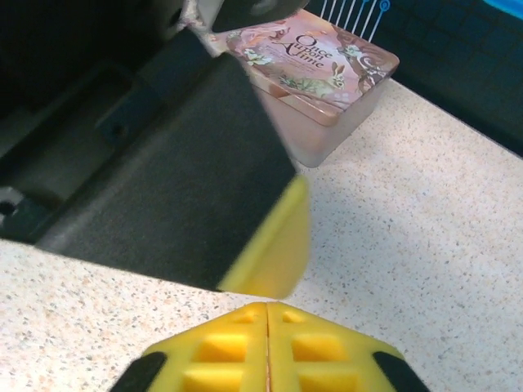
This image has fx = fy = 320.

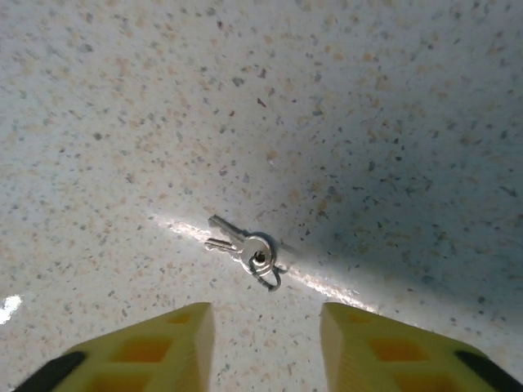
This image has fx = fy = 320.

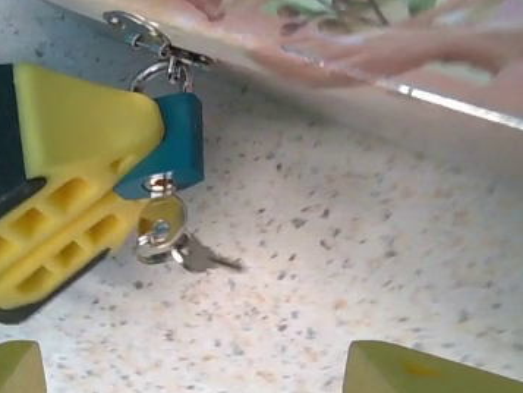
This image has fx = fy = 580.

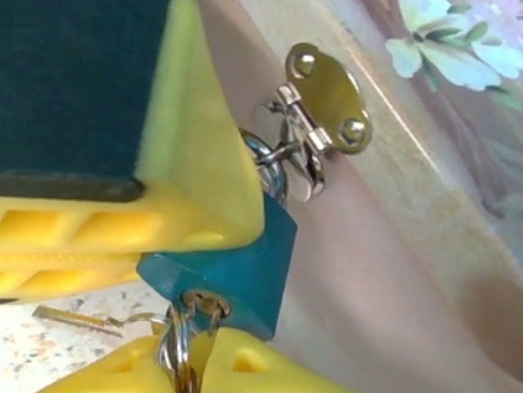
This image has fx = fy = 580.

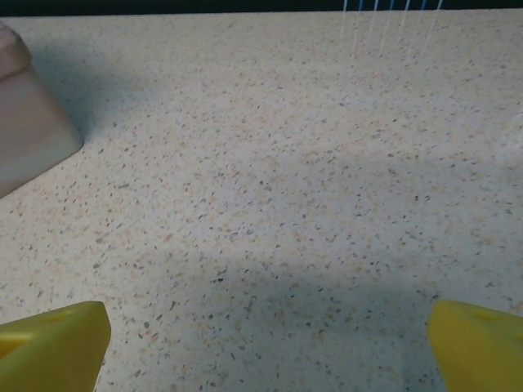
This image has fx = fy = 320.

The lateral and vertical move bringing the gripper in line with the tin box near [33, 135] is 161 millimeters left and 15 millimeters up.
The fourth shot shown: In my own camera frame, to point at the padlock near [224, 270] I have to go up.
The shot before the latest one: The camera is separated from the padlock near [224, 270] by 96 millimeters.
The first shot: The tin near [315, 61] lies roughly 361 millimeters from the fingertips.
